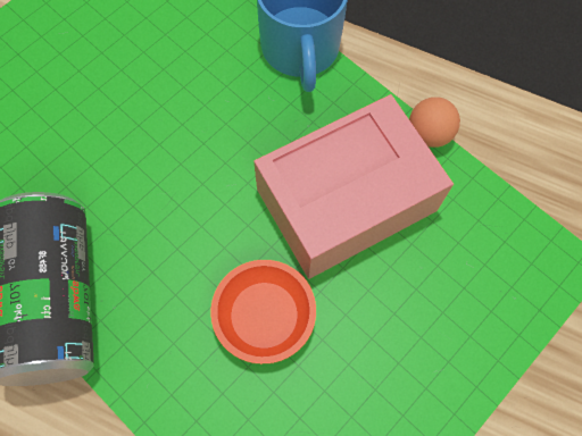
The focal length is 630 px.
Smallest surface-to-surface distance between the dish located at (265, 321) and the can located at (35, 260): 8.2 centimeters
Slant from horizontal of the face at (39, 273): 19°
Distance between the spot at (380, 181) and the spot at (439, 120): 7.8 centimeters
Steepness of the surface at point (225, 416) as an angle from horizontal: 0°
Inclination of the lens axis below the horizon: 69°
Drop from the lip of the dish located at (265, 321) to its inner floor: 1.6 centimeters
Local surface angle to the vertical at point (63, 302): 45°
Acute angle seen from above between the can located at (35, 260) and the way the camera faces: 11°
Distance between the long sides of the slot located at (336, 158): 4.2 centimeters
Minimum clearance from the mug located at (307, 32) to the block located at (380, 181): 4.2 centimeters
